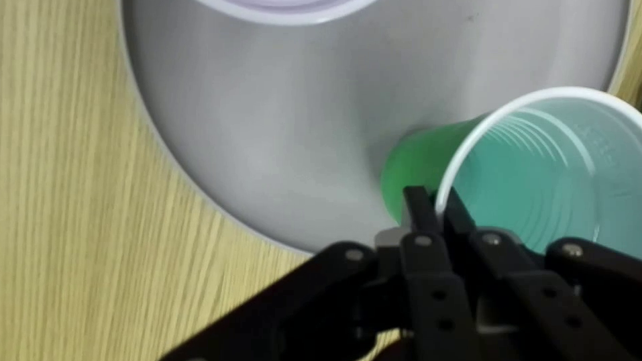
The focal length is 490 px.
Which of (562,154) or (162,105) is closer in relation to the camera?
(562,154)

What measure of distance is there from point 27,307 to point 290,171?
0.536 ft

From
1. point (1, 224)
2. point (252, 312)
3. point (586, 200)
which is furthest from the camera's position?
point (1, 224)

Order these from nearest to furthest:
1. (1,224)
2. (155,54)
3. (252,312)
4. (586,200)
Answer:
1. (252,312)
2. (586,200)
3. (155,54)
4. (1,224)

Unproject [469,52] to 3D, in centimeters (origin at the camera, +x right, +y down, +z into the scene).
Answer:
(8.3, -7.1, 26.9)

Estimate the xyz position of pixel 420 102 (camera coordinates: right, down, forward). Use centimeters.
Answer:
(5.6, -4.4, 27.4)

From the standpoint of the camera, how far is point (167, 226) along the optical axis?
0.906 ft

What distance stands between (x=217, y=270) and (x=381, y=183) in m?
0.108

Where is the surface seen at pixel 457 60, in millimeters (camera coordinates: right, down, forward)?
(76, -67, 269)

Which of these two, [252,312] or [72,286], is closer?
[252,312]

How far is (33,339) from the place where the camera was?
28.7 centimetres

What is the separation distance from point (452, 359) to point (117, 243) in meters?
0.236

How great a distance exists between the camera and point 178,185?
26.9 centimetres

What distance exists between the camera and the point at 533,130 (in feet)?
0.682

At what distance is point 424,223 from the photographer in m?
0.139

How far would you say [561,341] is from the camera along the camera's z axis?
8.4cm

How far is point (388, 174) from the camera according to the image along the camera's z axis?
0.868ft

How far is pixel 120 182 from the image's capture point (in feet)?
0.865

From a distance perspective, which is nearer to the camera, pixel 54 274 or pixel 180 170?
pixel 180 170

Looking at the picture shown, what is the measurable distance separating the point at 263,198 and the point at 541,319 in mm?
199

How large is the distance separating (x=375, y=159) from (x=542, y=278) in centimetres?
18.0

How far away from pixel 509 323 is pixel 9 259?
26.4cm

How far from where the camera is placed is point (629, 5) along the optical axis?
0.264 m
